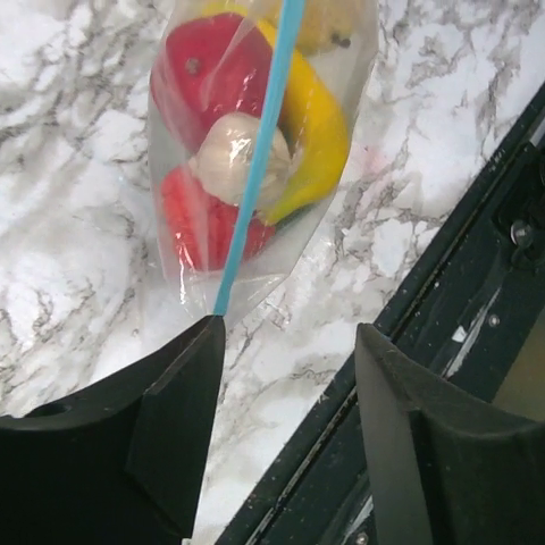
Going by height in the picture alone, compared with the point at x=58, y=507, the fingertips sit higher.
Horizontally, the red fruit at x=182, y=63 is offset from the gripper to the left.
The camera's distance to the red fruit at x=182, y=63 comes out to 214 millimeters.
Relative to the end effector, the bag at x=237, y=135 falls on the left.
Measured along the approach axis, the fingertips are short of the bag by 97 millimeters.
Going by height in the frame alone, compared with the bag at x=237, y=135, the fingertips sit lower.
